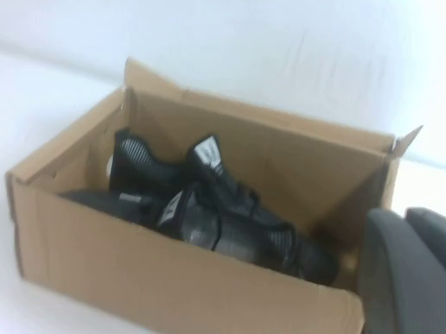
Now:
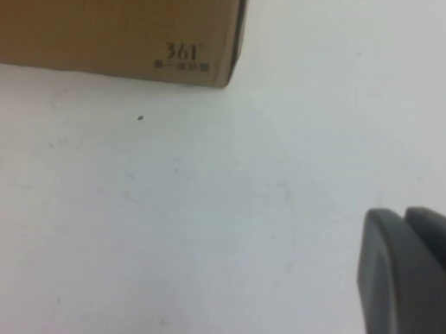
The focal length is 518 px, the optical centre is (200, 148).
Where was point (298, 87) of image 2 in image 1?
out of view
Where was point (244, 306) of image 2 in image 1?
out of view
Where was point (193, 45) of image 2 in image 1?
out of view
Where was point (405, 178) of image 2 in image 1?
out of view
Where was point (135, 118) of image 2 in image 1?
out of view
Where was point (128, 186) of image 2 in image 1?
out of view
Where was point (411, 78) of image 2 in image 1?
out of view
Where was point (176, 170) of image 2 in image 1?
out of view
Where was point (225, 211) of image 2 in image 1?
out of view
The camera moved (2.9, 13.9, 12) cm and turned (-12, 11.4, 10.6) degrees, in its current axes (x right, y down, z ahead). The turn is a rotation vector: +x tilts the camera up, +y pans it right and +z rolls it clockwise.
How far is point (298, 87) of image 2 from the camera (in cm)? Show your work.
Same point in image 1: out of view, so can't triangulate
Estimated depth ~ 36.0 cm
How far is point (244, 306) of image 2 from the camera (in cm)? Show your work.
Same point in image 1: out of view, so can't triangulate
Estimated depth ~ 23.0 cm
